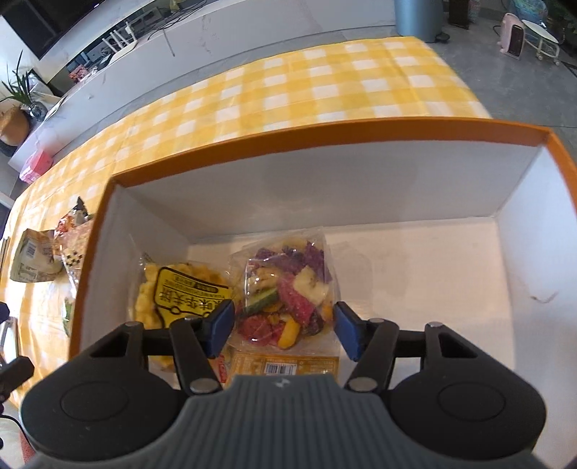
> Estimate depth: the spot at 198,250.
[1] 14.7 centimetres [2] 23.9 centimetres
[2] 23.9 centimetres
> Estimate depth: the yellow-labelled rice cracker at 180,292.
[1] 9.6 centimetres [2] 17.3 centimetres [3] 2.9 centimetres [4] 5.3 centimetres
[2] 17.3 centimetres
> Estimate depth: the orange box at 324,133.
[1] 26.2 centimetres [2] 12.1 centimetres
[2] 12.1 centimetres
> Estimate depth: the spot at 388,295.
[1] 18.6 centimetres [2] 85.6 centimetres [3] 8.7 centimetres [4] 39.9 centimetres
[1] 18.6 centimetres
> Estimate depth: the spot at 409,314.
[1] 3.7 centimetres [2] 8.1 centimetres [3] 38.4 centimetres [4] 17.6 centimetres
[4] 17.6 centimetres
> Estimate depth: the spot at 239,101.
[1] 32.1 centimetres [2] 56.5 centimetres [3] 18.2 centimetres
[1] 32.1 centimetres
